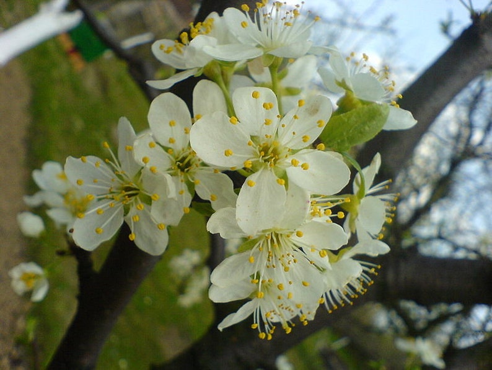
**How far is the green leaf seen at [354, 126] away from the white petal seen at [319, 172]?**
1.1 cm

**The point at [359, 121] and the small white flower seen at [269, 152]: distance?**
1.5 cm

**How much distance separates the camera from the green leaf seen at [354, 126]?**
8.9 cm

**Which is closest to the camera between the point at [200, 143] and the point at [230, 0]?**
the point at [200, 143]

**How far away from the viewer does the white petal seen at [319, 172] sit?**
8.5 cm

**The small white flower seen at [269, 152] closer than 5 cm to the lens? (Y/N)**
N

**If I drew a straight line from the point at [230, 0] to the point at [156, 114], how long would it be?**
3.7 cm

